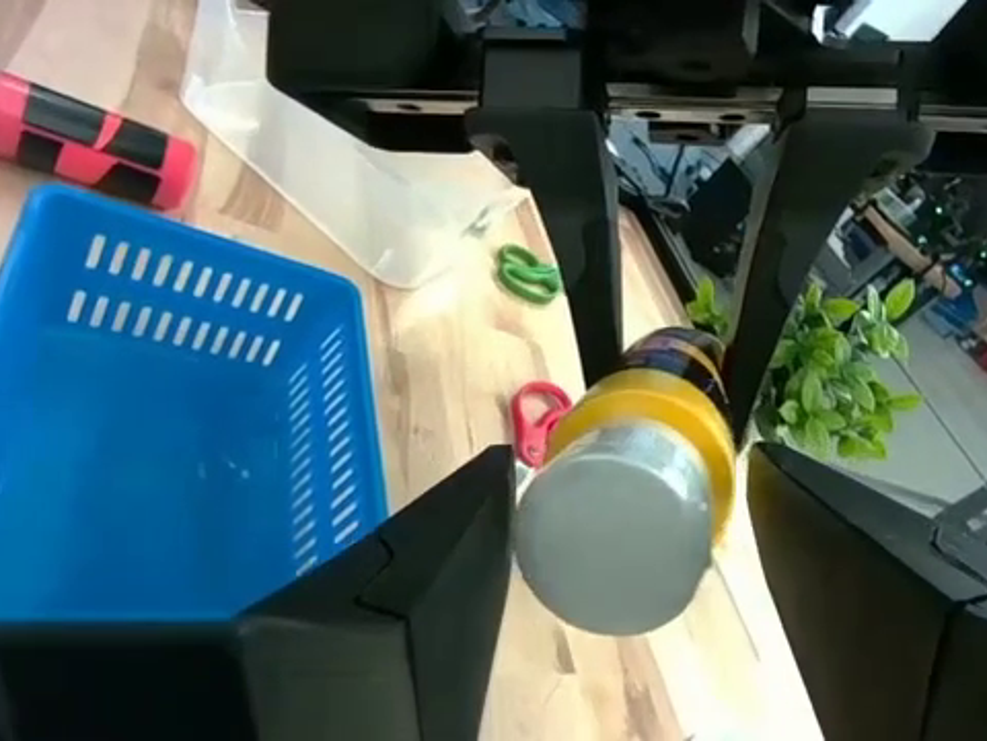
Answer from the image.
end effector to the scissors near (527,276) axial - 15.8 inches.
the potted plant approach depth from fingertips - 11.7 inches.
fingers-to-bottle near (42,130) vertical offset, tool frame - Up by 2.0 inches.
the white bin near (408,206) depth - 18.0 inches.
sideways alignment to the blue basket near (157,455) - Left by 6.6 inches.
the scissors near (527,276) left/right of gripper - Left.
the bottle near (42,130) left or right of hand - Left.
the white bin L/R of the jaws - Left.
